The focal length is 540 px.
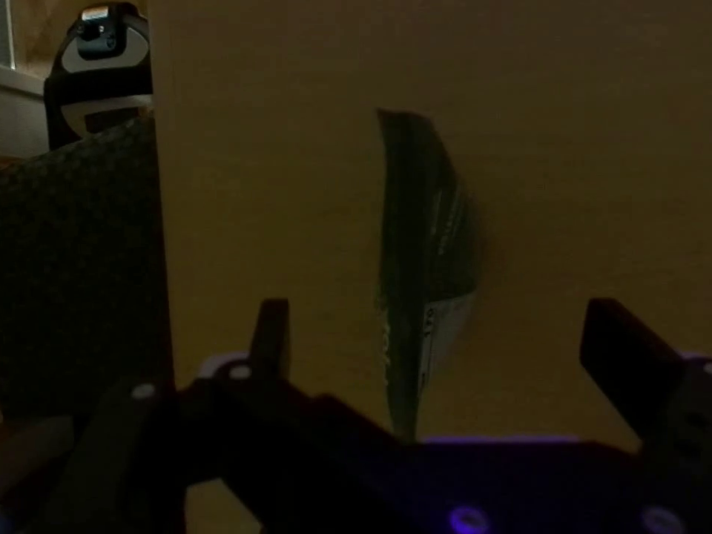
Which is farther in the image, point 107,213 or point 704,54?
point 107,213

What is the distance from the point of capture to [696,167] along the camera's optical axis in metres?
0.33

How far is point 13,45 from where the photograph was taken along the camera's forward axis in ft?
4.17

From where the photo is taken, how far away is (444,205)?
224mm

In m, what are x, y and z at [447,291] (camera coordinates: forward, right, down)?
(0.255, 0.043, 0.012)

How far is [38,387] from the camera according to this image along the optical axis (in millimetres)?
807

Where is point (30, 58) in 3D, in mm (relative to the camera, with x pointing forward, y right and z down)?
(1263, -770, -492)

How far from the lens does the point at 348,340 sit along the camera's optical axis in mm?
384

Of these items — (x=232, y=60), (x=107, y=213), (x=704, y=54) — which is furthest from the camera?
(x=107, y=213)

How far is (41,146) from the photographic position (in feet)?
3.80

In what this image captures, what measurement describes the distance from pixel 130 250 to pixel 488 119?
546 mm

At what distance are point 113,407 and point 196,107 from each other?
33.3 centimetres

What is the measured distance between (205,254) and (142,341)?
403 mm

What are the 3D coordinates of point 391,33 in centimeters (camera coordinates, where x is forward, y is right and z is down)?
(36.2, 2.3, -15.4)

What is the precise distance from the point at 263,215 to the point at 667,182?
0.26 meters

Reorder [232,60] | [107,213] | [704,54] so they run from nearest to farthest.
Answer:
[704,54], [232,60], [107,213]

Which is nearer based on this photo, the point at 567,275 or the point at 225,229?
the point at 567,275

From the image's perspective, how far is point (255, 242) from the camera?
0.39m

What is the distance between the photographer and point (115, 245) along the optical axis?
2.408 feet

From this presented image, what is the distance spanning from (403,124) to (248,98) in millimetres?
239

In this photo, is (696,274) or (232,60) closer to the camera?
(696,274)

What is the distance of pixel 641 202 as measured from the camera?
0.34 meters

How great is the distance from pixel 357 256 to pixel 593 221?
0.15 metres
